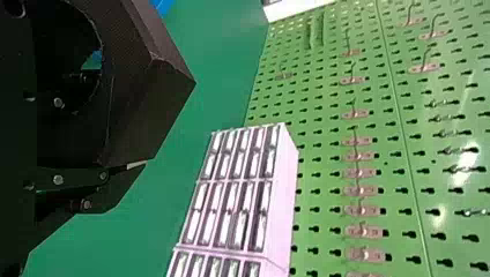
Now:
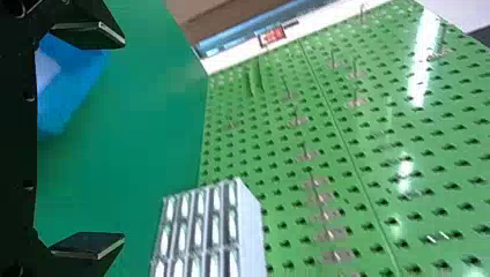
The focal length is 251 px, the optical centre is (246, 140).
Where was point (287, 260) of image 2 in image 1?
[314, 205]
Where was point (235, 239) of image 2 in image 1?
[270, 174]
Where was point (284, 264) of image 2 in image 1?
[311, 208]
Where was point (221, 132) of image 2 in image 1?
[272, 80]
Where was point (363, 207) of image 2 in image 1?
[402, 171]
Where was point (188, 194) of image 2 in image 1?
[235, 130]
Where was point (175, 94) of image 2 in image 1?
[234, 36]
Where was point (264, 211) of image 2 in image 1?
[300, 160]
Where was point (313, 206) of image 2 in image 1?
[350, 162]
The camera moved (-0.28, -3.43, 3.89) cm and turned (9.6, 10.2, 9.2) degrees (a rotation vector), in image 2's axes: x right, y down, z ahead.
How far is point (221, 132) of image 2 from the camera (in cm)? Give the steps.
Match in image 1: (272, 80)
Lens distortion: small
With the camera's turn undone = (272, 80) rotated by (-9.6, -10.2, -9.2) degrees = (221, 123)
Disparity in y = 123 - 132 = -9 px, too small to triangulate
Depth by eye ≈ 100.1 cm
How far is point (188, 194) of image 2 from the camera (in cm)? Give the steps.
Match in image 1: (235, 130)
Lens distortion: small
With the camera's turn undone = (235, 130) rotated by (-9.6, -10.2, -9.2) degrees = (191, 178)
Disparity in y = 178 - 194 = -16 px
Pixels from centre = 178 - 140 = 38 px
Depth = (focal length * move down - pixels from centre * move ahead) / disparity = (251 * (-3.43) - 38 * 3.89) / (-16) = (-860.93 - 147.82) / (-16) = -1008.75 / (-16) = 63.0 cm
